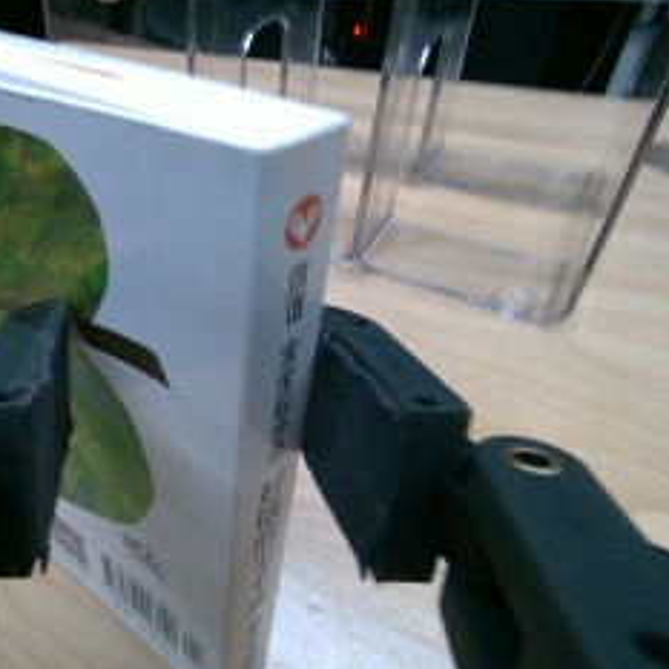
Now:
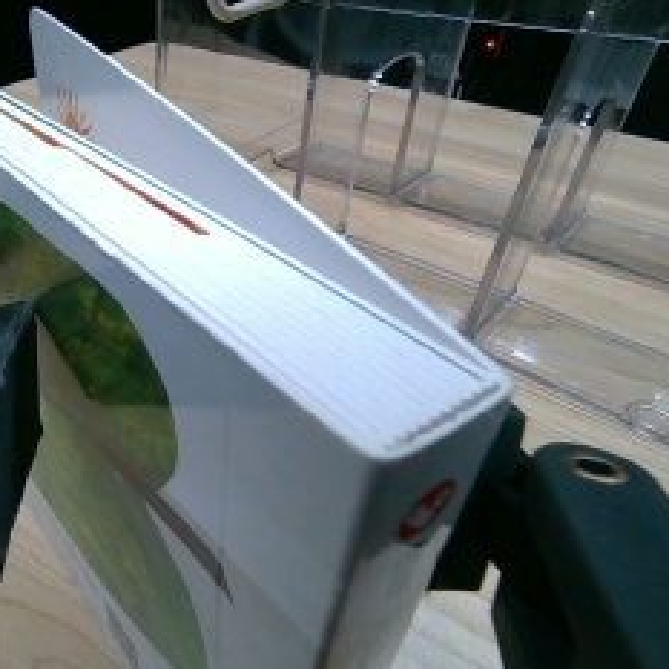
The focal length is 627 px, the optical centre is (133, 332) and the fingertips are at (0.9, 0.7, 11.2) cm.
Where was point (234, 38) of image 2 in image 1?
[119, 32]
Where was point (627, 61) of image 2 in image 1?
[452, 15]
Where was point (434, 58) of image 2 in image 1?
[298, 25]
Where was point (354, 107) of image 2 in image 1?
[233, 76]
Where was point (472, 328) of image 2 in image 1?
[357, 251]
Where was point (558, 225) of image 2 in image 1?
[421, 160]
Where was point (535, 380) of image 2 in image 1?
[417, 285]
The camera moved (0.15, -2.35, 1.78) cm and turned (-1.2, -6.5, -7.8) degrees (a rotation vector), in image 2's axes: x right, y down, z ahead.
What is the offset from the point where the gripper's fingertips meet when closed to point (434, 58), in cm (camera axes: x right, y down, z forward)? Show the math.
Same point in image 1: (298, 25)
Lens distortion: small
With the camera's turn undone = (298, 25) rotated by (1.2, 6.5, 7.8) degrees = (423, 27)
Parallax in y = 27 - 58 = -31 px
Pixels from centre = 27 - 332 = -305 px
Depth = (focal length · move down - pixels from centre · move ahead) / parallax = (627 · (-2.35) - (-305) · 1.78) / (-31) = (-1473.45 - (-542.9)) / (-31) = -930.55 / (-31) = 30.0 cm
Right of the camera ≈ 14.5 cm
Down from the camera ≈ -13.2 cm
Offset = (right, down, depth) - fingertips = (14.5, -13.2, 30.0) - (0.9, 0.7, 11.2) = (13.6, -13.9, 18.8) cm
Between the fingers? no
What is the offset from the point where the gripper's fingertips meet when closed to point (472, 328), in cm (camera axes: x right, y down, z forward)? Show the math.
Same point in image 1: (357, 251)
Lens distortion: small
With the camera's turn undone = (357, 251) rotated by (1.2, 6.5, 7.8) degrees = (452, 271)
Parallax in y = 271 - 328 = -57 px
Pixels from centre = 271 - 332 = -61 px
Depth = (focal length · move down - pixels from centre · move ahead) / parallax = (627 · (-2.35) - (-61) · 1.78) / (-57) = (-1473.45 - (-108.58)) / (-57) = -1364.87 / (-57) = 23.9 cm
Right of the camera = (x - centre x) · depth / focal length = (472 - 133) · 23.9 / 627 = 12.9 cm
Down from the camera = (y - centre y) · depth / focal length = (328 - 332) · 23.9 / 627 = -0.2 cm
Offset = (right, down, depth) - fingertips = (12.9, -0.2, 23.9) - (0.9, 0.7, 11.2) = (12.0, -0.9, 12.7) cm
Between the fingers? no
